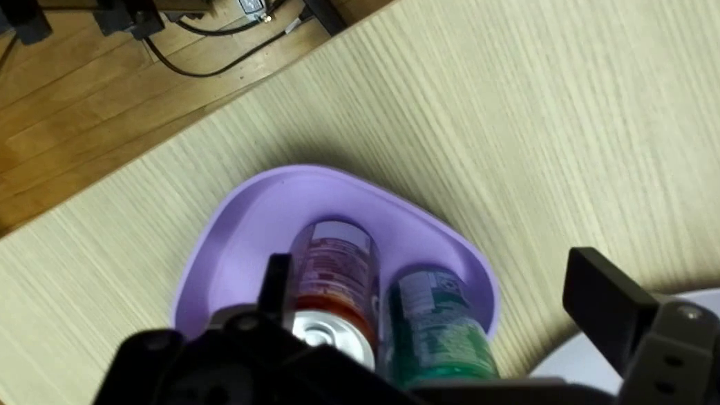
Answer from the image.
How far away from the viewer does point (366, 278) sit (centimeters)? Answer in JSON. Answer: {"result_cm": 26.6}
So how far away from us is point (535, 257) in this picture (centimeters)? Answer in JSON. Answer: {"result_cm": 31.6}
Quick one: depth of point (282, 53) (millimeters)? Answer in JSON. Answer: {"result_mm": 994}
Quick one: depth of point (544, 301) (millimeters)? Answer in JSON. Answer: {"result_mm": 327}
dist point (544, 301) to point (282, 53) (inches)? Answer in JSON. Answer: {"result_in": 31.5}
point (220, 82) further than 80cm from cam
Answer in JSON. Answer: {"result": true}
